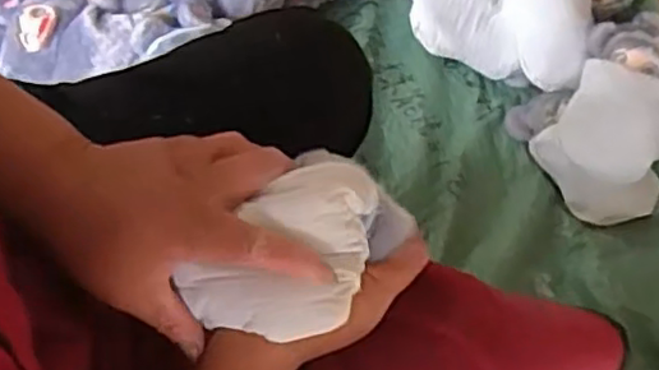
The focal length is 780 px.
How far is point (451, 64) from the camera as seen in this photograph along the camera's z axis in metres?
1.017

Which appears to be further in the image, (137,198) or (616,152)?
(616,152)

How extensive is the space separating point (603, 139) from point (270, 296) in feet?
2.040

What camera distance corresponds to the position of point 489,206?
3.112 ft

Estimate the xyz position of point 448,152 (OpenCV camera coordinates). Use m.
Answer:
(0.147, -0.041, 0.978)

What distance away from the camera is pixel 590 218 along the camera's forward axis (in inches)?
37.24

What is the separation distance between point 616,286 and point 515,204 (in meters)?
0.142

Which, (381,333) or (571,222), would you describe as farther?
(571,222)

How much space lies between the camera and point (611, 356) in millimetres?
543

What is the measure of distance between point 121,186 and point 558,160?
2.185 ft

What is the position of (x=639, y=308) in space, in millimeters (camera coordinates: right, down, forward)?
(344, 137, 902)

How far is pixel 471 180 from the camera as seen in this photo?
96.3 centimetres

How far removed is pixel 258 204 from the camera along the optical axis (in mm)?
396

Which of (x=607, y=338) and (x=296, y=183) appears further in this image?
(x=607, y=338)

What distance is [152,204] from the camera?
15.36 inches

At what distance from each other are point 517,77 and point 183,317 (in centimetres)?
70.7

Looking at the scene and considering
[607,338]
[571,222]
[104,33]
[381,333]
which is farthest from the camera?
[571,222]

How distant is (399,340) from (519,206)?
1.781 feet

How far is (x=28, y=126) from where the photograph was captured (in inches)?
15.29

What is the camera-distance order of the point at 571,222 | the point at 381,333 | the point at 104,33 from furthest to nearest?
1. the point at 571,222
2. the point at 104,33
3. the point at 381,333

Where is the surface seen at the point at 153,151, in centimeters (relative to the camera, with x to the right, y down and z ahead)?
(-9.4, -1.8, 41.1)

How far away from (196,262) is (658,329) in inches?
26.33

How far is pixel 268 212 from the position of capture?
0.395 meters
